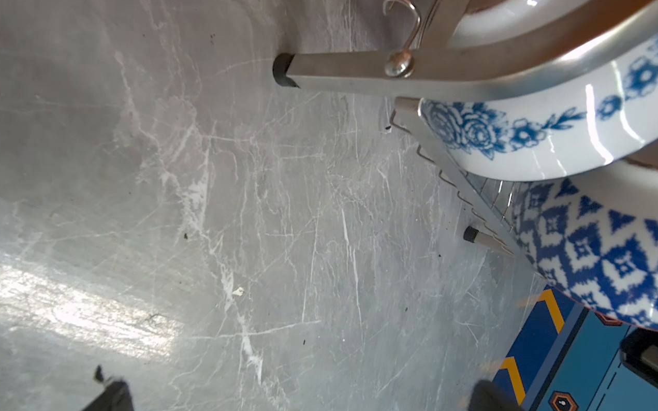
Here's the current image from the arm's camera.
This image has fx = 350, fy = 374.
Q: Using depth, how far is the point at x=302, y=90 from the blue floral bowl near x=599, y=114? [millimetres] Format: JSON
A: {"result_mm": 135}
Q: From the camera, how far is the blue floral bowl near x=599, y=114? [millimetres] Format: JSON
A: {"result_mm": 125}
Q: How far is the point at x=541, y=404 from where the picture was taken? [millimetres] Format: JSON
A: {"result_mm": 738}
